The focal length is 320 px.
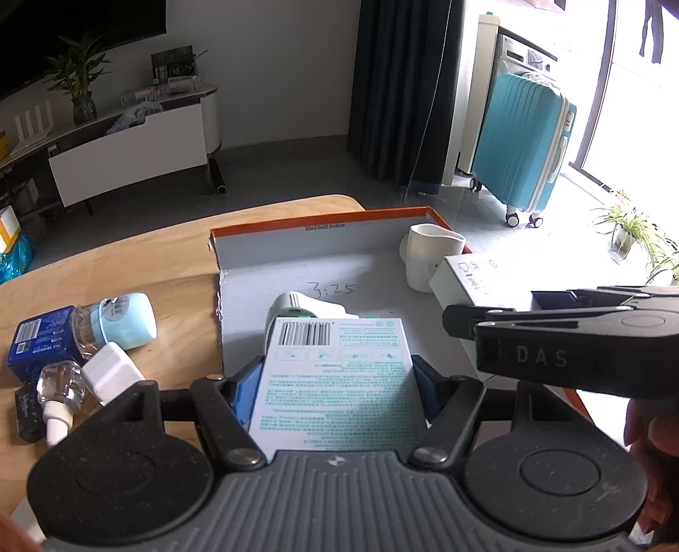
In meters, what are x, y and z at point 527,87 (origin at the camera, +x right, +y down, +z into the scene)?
(0.723, -0.780, 0.859)

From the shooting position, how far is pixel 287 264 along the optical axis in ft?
1.01

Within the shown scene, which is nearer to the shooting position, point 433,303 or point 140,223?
point 433,303

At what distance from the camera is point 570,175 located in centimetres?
184.2

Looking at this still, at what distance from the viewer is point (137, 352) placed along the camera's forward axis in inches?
8.79

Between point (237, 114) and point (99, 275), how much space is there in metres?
1.30

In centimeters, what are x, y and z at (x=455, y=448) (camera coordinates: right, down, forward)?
(2.7, 3.6, 6.2)

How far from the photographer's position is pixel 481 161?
1271mm

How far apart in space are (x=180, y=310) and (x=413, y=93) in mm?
1108

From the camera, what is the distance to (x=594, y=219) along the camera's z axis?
1.38 meters

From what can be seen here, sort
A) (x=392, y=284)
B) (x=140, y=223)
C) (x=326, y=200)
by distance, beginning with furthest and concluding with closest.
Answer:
1. (x=140, y=223)
2. (x=326, y=200)
3. (x=392, y=284)

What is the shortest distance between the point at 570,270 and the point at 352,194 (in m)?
0.94

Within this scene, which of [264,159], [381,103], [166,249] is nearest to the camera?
[166,249]

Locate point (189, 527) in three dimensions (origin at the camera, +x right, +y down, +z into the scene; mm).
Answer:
(-25, 40, 38)

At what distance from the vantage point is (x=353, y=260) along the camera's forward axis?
31.7 centimetres

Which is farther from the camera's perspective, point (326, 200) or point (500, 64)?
point (500, 64)

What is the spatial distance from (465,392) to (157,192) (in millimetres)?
1465

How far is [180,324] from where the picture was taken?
0.25 meters

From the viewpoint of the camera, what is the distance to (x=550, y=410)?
0.07m

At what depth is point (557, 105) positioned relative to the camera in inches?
30.84

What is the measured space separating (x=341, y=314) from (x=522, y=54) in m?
1.71

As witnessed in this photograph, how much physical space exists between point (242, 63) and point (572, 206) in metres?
1.94

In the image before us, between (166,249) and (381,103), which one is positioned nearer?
(166,249)
